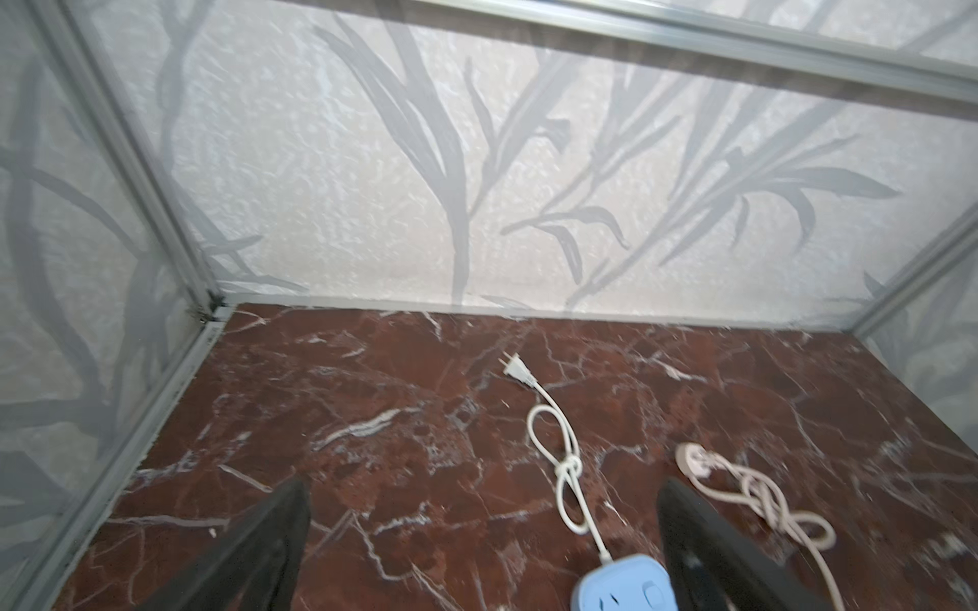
Operator: In a depth map coloured red for near and blue for far, would the plug at (517, 370) be redder than the blue socket block at (629, 584)? Answer in JSON.
Robot: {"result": "no"}
Operator: Suppose the lens is sharp at the distance of the blue socket block at (629, 584). Is the plug at (517, 370) blurry from being behind the focus or in front of the focus? Answer in JSON.
Robot: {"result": "behind the focus"}
